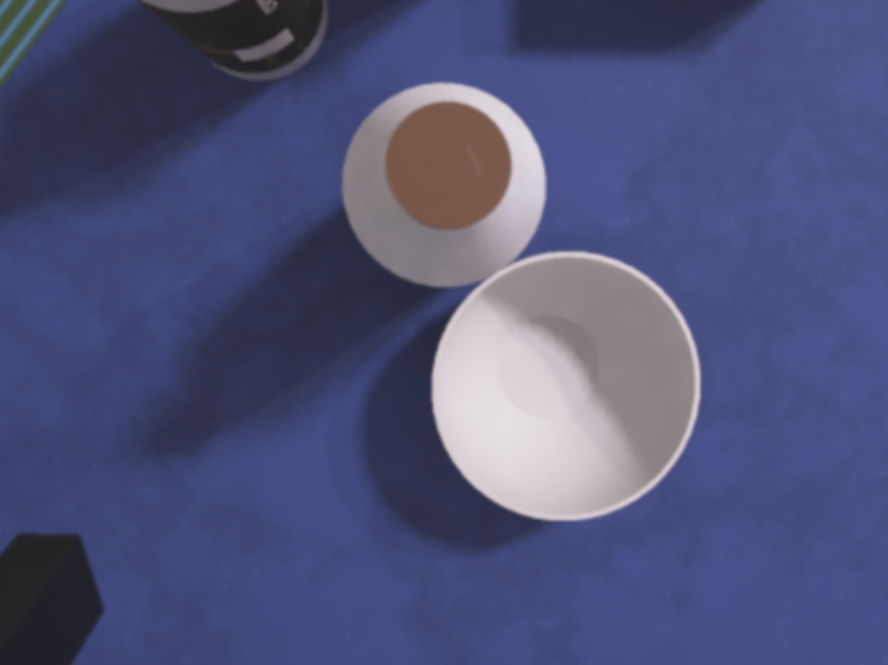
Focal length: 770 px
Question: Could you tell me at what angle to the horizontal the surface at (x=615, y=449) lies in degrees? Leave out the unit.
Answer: 57

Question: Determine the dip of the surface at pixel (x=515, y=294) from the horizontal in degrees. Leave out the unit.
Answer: 47

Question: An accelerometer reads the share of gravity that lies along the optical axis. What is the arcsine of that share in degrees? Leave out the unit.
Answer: 84

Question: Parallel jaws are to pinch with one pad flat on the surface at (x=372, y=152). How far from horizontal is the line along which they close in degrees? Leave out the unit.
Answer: 25

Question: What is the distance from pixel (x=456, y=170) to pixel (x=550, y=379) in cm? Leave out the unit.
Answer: 22.2

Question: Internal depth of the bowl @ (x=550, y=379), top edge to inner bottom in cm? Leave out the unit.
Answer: 5.7

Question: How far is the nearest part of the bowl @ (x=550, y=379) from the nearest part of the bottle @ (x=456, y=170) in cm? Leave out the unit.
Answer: 0.6

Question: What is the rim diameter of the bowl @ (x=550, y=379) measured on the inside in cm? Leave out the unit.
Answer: 11.3

